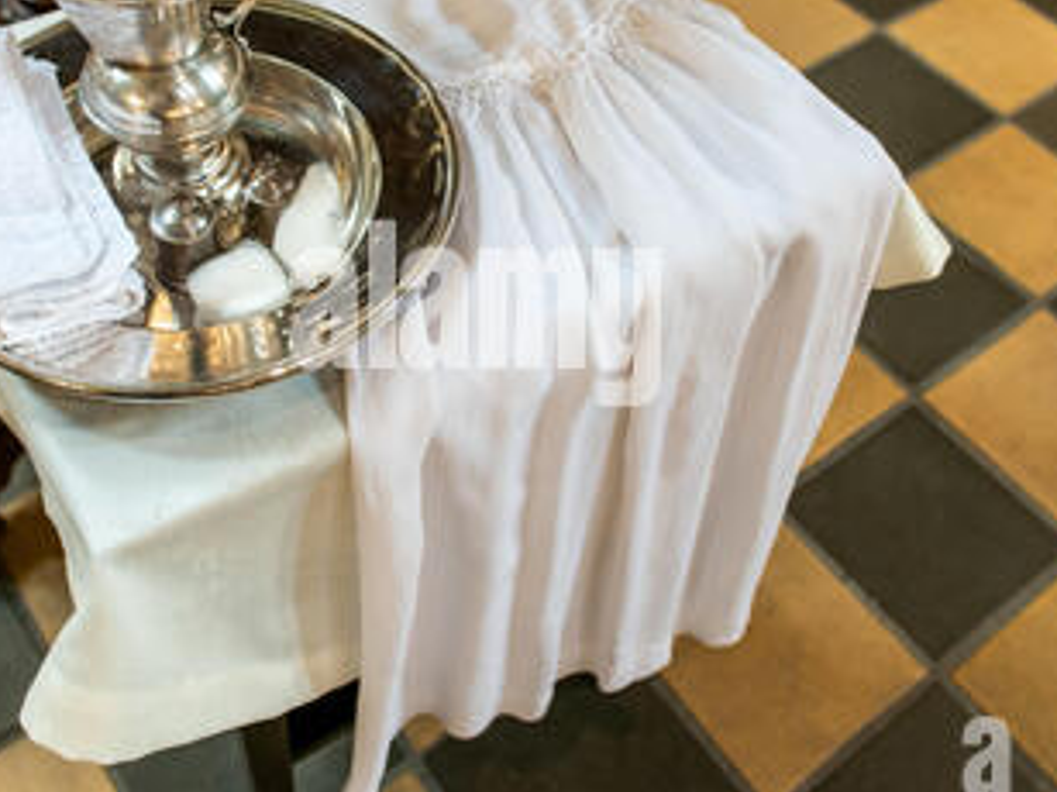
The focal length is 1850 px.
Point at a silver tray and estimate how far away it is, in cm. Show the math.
Position in the image: (280, 132)
Endpoints: (115, 394), (411, 63)
Size in the image = √((411 − 115)² + (394 − 63)²) = 444 px
Real size ≈ 31.8 cm
Depth = focal length × real size ÷ size in the image = 1850 × 31.8 ÷ 444 = 132.5 cm
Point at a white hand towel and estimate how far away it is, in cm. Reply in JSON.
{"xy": [1, 194], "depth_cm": 117.9}
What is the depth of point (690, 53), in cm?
140.5
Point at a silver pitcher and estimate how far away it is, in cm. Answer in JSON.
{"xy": [166, 56], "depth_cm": 121.4}
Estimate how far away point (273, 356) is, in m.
1.20
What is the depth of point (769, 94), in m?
1.37
